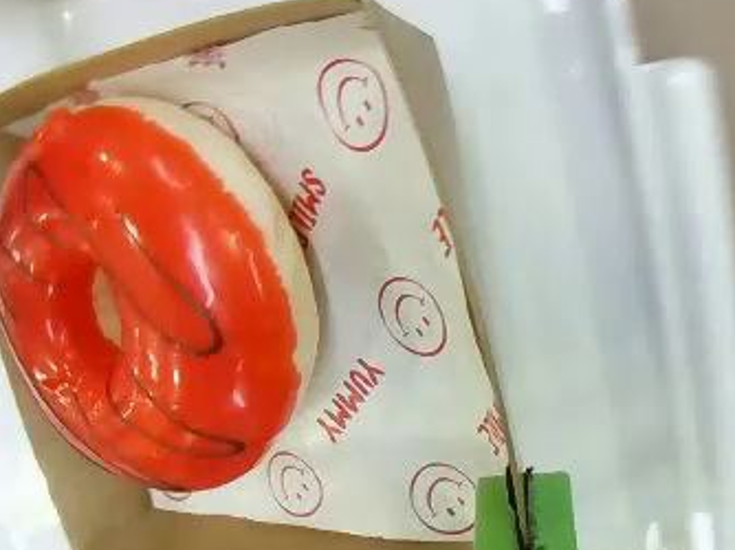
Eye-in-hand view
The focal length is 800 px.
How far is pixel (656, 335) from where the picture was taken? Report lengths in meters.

0.203

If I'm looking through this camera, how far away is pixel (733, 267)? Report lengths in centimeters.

20.0

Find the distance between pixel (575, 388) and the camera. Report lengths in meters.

0.209

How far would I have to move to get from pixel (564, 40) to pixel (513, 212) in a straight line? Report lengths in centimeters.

4.4

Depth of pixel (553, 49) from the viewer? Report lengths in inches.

7.2

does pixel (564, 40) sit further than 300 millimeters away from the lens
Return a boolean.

false

